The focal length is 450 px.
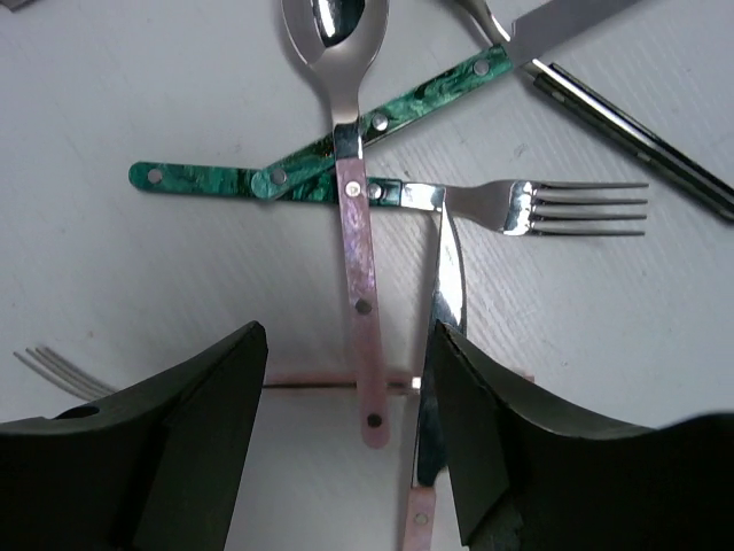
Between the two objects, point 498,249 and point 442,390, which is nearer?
point 442,390

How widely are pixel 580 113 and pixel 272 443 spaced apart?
19.9 centimetres

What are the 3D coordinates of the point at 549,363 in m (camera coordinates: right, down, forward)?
(0.082, 0.037, 0.202)

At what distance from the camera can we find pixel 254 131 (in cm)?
19.4

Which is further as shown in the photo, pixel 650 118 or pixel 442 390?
pixel 650 118

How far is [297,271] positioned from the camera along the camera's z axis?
19.7cm

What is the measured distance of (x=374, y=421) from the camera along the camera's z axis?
19.3 cm

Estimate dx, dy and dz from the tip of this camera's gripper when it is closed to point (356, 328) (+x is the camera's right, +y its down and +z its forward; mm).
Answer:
(2, 2, 35)

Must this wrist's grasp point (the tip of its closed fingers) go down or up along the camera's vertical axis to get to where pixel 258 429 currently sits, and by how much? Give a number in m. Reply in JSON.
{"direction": "down", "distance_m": 0.049}

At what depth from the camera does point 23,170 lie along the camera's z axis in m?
0.19

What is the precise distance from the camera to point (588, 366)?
0.20 m

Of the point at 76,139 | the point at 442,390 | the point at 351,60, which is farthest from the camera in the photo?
the point at 76,139

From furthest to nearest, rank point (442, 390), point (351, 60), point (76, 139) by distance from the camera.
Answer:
point (76, 139) → point (351, 60) → point (442, 390)

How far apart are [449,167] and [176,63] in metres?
0.13

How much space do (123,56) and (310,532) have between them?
22.5 centimetres

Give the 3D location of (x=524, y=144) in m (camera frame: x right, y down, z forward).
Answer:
(0.070, -0.061, 0.198)

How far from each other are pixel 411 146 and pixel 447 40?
49 mm

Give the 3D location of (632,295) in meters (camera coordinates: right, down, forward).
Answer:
(0.120, 0.006, 0.202)

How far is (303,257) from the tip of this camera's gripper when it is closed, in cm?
5.9

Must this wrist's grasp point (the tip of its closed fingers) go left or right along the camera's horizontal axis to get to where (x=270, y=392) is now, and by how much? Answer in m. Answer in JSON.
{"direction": "left", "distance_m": 0.037}

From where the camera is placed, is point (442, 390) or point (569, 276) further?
point (569, 276)

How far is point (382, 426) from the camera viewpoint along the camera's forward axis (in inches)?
7.48

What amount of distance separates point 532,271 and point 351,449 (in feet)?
0.37

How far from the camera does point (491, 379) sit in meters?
0.10

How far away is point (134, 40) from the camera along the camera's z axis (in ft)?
0.63

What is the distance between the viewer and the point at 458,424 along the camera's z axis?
4.29 inches

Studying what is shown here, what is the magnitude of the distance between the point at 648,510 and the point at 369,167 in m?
0.17
